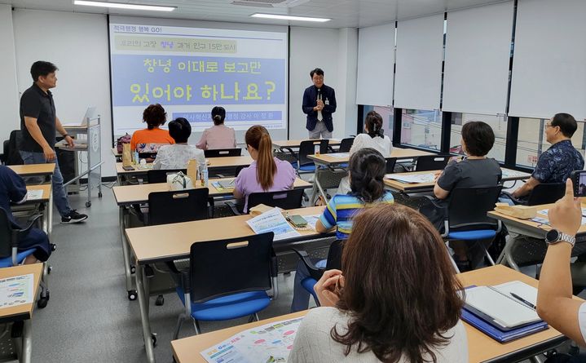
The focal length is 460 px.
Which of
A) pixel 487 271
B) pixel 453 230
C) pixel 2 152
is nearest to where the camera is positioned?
pixel 487 271

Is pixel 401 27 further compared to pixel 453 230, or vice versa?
pixel 401 27

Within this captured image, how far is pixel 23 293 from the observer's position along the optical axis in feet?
6.04

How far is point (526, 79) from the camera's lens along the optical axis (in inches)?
230

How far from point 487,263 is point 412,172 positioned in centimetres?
118

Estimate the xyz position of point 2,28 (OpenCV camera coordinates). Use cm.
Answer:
(-429, -225, 681)

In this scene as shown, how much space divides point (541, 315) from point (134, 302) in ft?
9.94

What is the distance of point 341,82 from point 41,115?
5883 mm

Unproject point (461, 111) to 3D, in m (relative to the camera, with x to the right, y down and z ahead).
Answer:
(2.51, -1.04, 6.86)

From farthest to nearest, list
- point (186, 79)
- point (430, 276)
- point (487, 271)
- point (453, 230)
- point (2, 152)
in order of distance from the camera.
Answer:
point (186, 79) > point (2, 152) > point (453, 230) > point (487, 271) > point (430, 276)

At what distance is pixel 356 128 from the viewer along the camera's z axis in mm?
9547

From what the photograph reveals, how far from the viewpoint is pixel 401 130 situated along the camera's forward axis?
8.72 metres

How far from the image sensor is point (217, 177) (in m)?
5.05

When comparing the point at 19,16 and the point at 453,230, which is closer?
the point at 453,230

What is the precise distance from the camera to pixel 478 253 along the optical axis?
156 inches

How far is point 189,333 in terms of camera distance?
3123 millimetres

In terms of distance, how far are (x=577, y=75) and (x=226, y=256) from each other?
16.0 feet

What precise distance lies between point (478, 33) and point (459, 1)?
593 mm

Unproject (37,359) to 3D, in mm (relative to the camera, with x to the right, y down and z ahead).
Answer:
(-1541, 1073, 2787)

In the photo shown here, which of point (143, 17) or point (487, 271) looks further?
point (143, 17)

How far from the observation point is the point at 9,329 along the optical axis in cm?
197

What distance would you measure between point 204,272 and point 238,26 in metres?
6.93

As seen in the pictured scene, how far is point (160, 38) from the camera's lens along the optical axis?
7.87m
